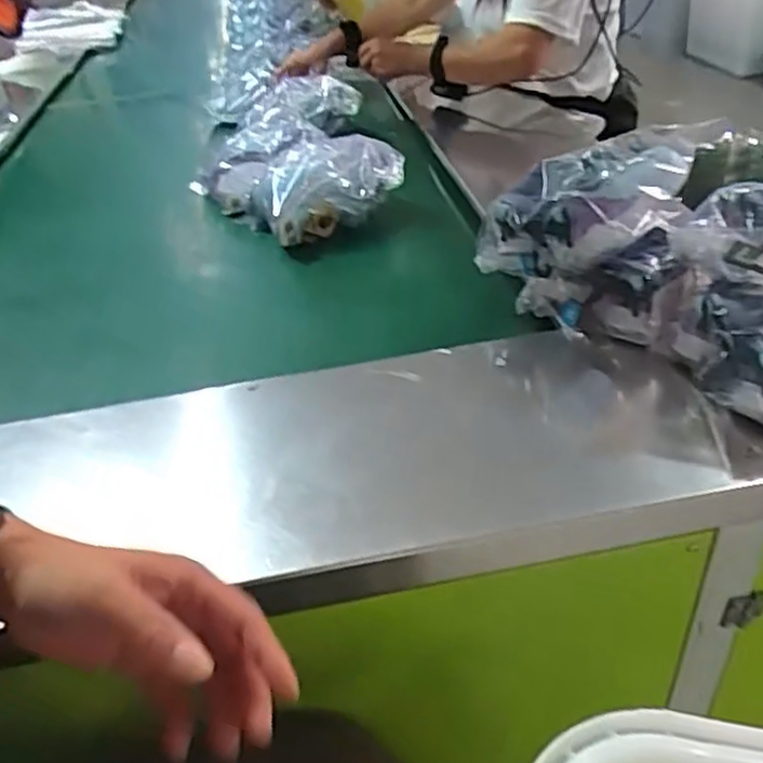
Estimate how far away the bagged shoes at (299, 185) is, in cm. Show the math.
Endpoints: (208, 166), (382, 202)
Actual size: about 25.4 cm
Size in the image = sqrt((382 - 208)^2 + (202 - 166)^2) = 178 px
Focal length: about 720 px
Depth = focal length * actual size / size in the image = 720 * 25.4 / 178 = 102.7 cm
